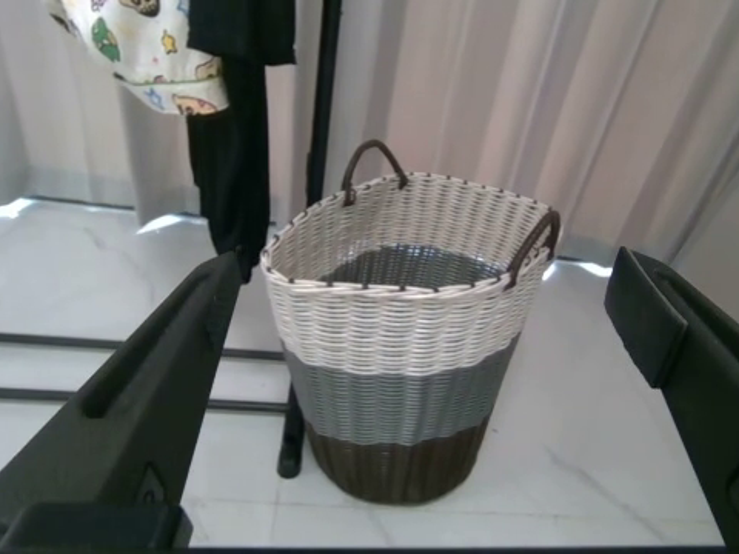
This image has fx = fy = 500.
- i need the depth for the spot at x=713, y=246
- 1.23 m
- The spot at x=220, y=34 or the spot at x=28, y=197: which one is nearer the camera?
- the spot at x=220, y=34
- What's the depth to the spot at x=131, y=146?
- 1.34 m
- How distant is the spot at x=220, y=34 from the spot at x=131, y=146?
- 0.96 m
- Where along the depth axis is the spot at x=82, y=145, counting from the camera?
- 1.40 m
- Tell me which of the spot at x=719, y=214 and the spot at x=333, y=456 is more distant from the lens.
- the spot at x=719, y=214
